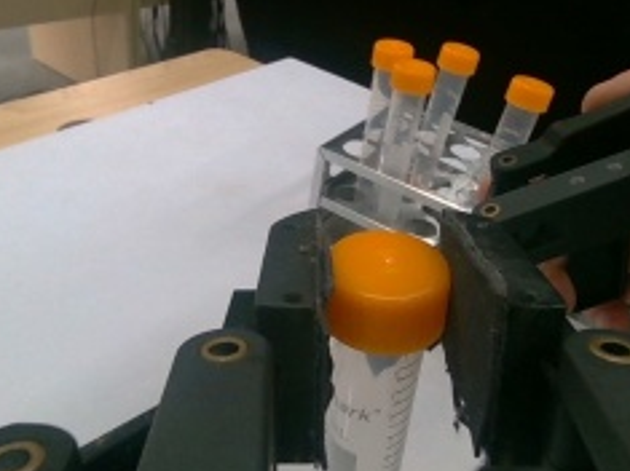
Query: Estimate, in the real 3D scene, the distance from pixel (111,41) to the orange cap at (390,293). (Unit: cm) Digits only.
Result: 185.5
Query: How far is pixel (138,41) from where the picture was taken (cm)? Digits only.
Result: 179.8
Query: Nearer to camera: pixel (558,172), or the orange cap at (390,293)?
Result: orange cap at (390,293)
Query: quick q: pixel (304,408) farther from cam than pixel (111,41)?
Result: no
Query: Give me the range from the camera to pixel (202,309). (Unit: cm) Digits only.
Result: 31.0
